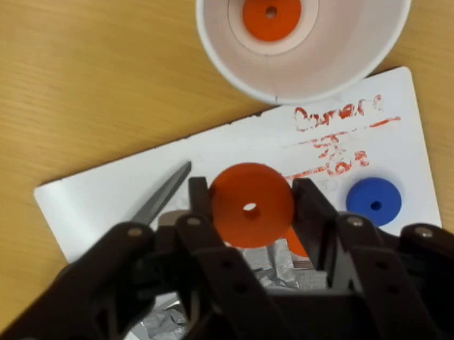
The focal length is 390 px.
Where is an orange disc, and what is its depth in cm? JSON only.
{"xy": [272, 6], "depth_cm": 26.2}
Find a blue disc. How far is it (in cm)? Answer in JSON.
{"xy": [372, 201], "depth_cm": 28.9}
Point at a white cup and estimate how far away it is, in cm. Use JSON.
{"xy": [293, 69], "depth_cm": 23.0}
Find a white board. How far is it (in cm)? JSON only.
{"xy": [343, 146], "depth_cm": 28.8}
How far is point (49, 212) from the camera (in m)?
0.332
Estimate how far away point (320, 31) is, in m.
0.249
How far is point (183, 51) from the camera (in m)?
0.286
